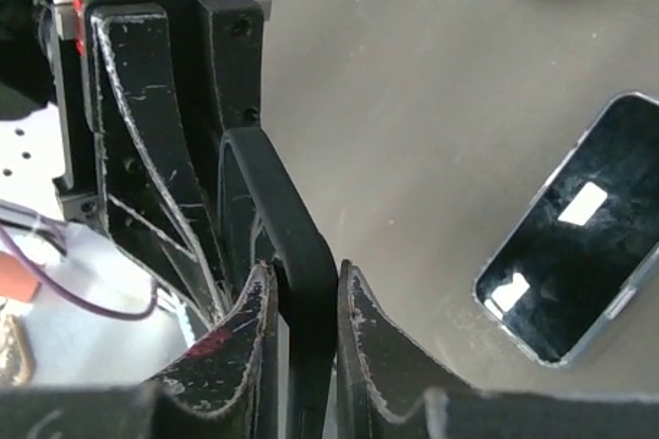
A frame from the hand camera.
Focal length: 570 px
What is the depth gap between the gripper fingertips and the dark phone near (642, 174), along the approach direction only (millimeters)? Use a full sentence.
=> In the gripper's forward direction, the gap from the tips to the dark phone near (642, 174) measures 118 millimeters.
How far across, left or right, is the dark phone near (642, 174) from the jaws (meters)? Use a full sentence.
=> The TCP must translate sideways to align with the dark phone near (642, 174), by 0.17 meters to the right.
